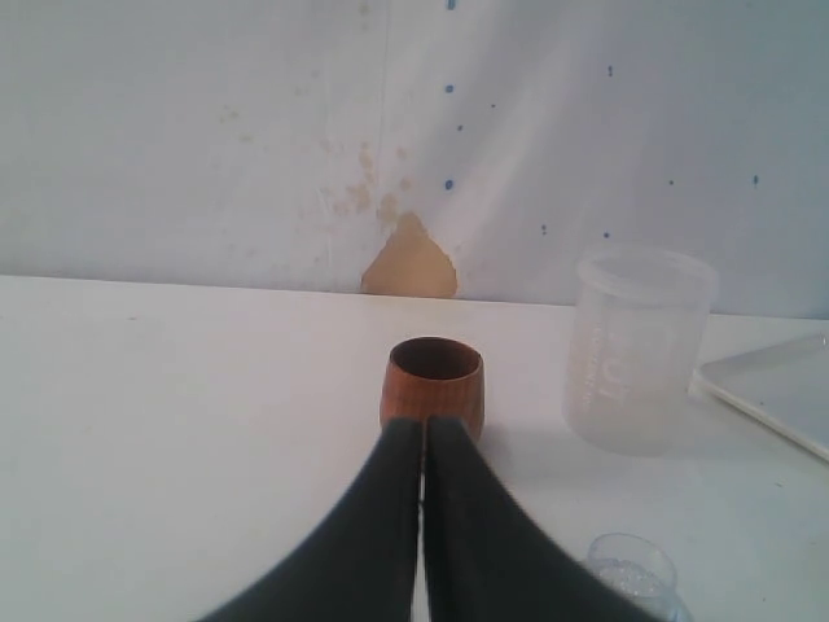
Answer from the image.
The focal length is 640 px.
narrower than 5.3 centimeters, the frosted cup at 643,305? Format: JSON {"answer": false}
